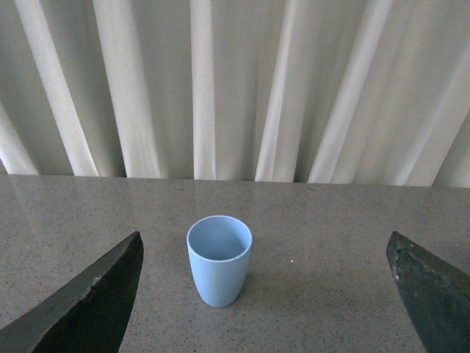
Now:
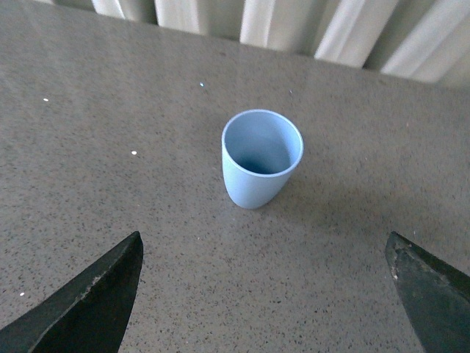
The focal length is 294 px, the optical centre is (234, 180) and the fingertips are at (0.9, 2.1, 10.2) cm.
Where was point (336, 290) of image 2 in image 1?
out of view
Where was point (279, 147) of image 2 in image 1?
[235, 244]
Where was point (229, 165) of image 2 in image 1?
[195, 259]
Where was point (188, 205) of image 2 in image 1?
[165, 315]
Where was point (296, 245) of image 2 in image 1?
[270, 332]
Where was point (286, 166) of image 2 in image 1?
[243, 251]
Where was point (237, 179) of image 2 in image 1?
[204, 271]
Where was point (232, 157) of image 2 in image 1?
[197, 252]
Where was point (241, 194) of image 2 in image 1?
[210, 288]
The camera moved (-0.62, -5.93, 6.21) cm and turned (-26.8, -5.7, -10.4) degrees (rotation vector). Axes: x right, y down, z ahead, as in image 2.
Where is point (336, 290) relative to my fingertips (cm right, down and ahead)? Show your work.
Match in image 1: out of view, so can't triangulate
Depth by eye ~ 31.0 cm
Right of the camera = (x - centre x) * depth / focal length = (336 - 234) * 31.0 / 294 = 10.8 cm
Down from the camera = (y - centre y) * depth / focal length = (290 - 180) * 31.0 / 294 = 11.6 cm
Offset = (right, down, depth) - fingertips = (10.8, 11.6, 31.0) - (0.9, 2.1, 10.2) = (9.9, 9.5, 20.8) cm
Between the fingers? no
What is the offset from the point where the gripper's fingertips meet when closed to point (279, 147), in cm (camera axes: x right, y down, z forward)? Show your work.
Match in image 1: (235, 244)
Lens distortion: small
Corrected for the turn = (235, 244) rotated by (26.8, 5.7, 10.4) degrees = (266, 106)
Disparity in y = 106 - 147 = -41 px
Pixels from centre = 106 - 180 = -74 px
Depth = (focal length * move down - pixels from centre * move ahead) / disparity = (294 * (-5.93) - (-74) * 6.21) / (-41) = (-1743.42 - (-459.54)) / (-41) = -1283.88 / (-41) = 31.3 cm
Right of the camera = (x - centre x) * depth / focal length = (279 - 234) * 31.3 / 294 = 4.8 cm
Down from the camera = (y - centre y) * depth / focal length = (147 - 180) * 31.3 / 294 = -3.5 cm
Offset = (right, down, depth) - fingertips = (4.8, -3.5, 31.3) - (0.9, 2.1, 10.2) = (3.9, -5.6, 21.1) cm
Between the fingers? no
